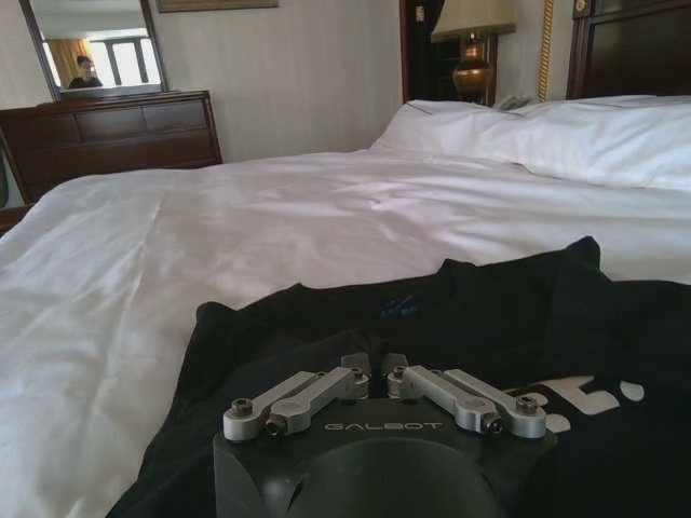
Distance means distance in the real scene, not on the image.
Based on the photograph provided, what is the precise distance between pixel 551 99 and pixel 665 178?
1725mm

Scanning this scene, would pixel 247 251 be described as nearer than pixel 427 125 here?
Yes

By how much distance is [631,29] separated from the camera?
5.436ft

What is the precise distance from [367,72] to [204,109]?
139.8 cm

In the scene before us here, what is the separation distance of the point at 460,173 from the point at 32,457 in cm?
82.2

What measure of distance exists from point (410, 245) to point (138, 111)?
99.08 inches

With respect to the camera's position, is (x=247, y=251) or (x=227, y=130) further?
(x=227, y=130)

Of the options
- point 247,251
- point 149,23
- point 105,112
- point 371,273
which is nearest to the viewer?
point 371,273

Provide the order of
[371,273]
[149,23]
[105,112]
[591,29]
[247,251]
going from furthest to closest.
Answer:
[149,23] → [105,112] → [591,29] → [247,251] → [371,273]

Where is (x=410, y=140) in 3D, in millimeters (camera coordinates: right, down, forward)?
(198, -391, 1343)

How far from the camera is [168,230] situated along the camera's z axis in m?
0.671

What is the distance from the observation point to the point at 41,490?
238mm

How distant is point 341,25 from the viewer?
3.181 meters

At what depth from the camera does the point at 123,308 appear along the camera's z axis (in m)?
0.426

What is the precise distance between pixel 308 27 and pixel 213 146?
121.0 cm

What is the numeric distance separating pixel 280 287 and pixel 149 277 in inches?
6.67

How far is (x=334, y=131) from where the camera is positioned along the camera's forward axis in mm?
3426

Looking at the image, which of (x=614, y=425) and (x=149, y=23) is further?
(x=149, y=23)

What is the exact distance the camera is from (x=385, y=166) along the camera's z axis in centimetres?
99.2

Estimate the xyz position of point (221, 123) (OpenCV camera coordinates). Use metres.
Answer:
(-0.927, -1.036, 3.119)

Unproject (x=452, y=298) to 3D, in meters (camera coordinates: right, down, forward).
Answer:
(0.101, 0.033, 0.412)

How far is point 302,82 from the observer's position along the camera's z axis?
3221mm

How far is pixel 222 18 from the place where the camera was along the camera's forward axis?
9.525ft
